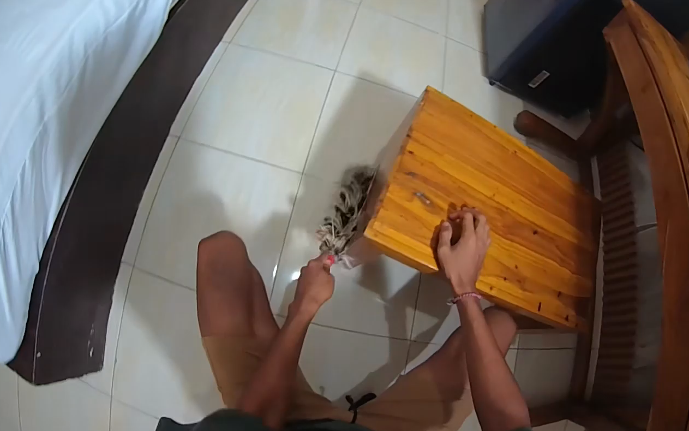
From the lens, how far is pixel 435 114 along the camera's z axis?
0.674m

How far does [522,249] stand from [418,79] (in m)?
0.780

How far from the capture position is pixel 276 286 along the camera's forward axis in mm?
861

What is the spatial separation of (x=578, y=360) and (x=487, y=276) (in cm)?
77.0

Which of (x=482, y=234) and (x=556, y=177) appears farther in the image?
(x=556, y=177)

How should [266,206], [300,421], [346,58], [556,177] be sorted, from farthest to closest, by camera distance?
[346,58], [266,206], [556,177], [300,421]

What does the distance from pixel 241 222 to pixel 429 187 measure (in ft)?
1.716

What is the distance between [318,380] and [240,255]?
17.81 inches

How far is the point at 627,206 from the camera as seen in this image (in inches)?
38.29

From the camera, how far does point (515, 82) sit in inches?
45.77

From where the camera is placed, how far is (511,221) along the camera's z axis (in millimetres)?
649

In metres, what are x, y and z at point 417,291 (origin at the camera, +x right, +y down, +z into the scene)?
(0.209, 0.223, 0.944)

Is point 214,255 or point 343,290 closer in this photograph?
point 214,255

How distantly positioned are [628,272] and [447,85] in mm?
1012

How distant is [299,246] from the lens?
90.3 centimetres

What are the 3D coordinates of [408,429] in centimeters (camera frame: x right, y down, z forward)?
(10.9, 41.6, 54.3)

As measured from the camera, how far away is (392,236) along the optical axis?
58.2 centimetres

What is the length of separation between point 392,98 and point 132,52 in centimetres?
84.8

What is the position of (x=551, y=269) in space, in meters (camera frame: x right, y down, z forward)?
(0.452, 0.131, 0.633)

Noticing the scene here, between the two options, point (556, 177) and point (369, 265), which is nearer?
point (556, 177)

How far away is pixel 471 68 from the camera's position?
1216 millimetres

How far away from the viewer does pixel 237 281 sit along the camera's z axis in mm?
581

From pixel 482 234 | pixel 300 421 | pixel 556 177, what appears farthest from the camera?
pixel 556 177
